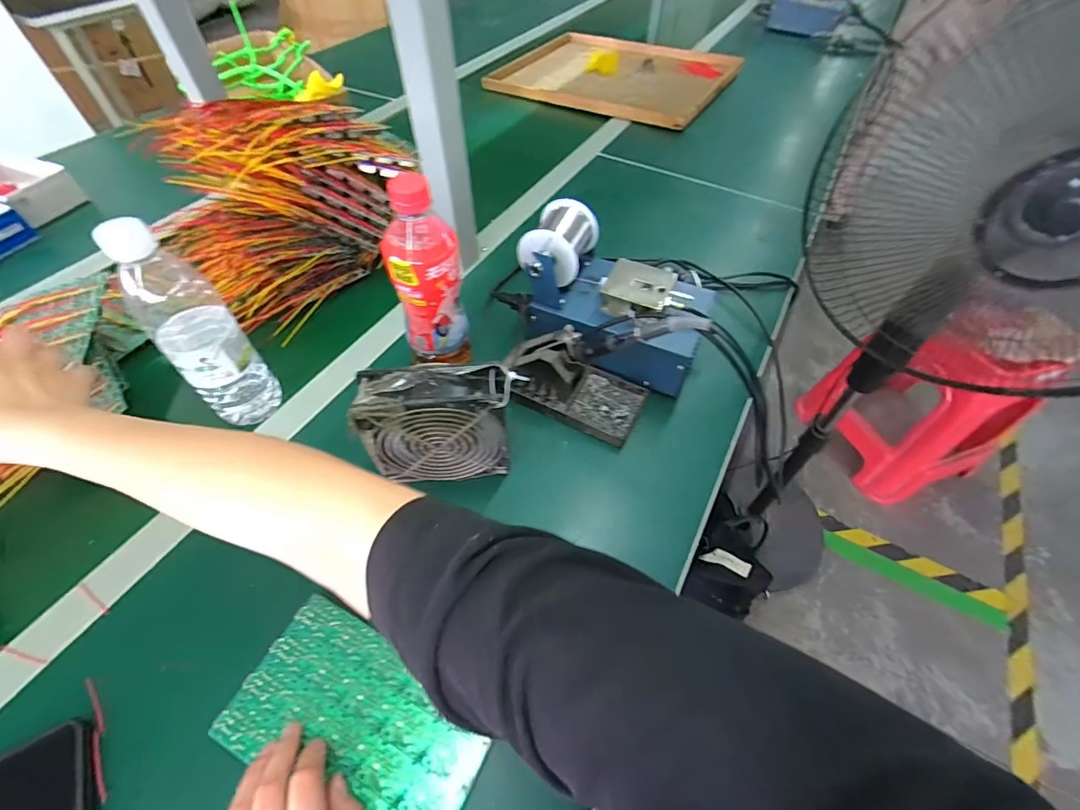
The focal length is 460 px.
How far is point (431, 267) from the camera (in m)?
0.405
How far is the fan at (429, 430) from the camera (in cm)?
40.1
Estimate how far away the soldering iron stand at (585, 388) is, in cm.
47.4
